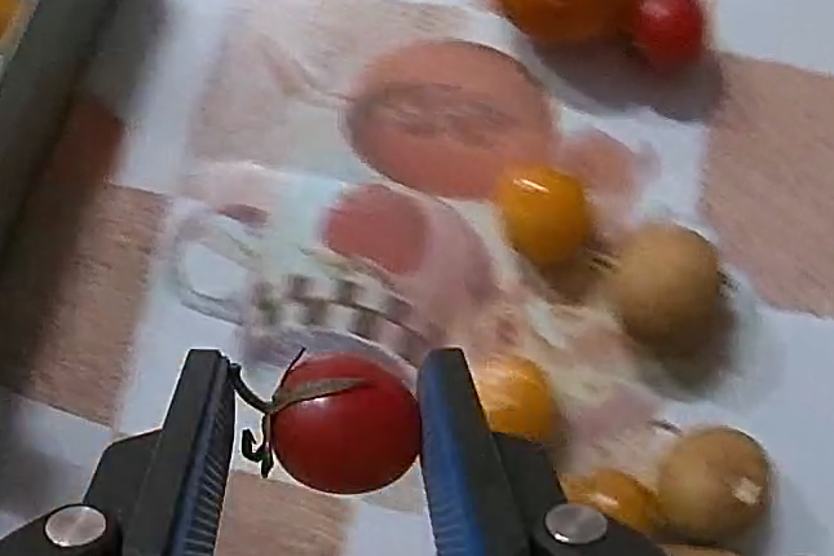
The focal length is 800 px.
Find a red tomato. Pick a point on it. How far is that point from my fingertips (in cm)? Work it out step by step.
Where the fingertips would meet: at (328, 395), depth ≈ 12.9 cm
Red tomato: at (351, 435), depth ≈ 10.9 cm
Ahead = object depth − fingertip depth = 10.9 − 12.9 = -2.0 cm
Right of the fingertips ≈ 0.3 cm
Down from the fingertips ≈ 0.0 cm
Distance = √(ahead² + right² + down²) = √((-2.0)² + 0.3² + 0.0²) = 2.0 cm
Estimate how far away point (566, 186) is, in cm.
16.9
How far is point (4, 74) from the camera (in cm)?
18.8
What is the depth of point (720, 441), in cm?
14.4
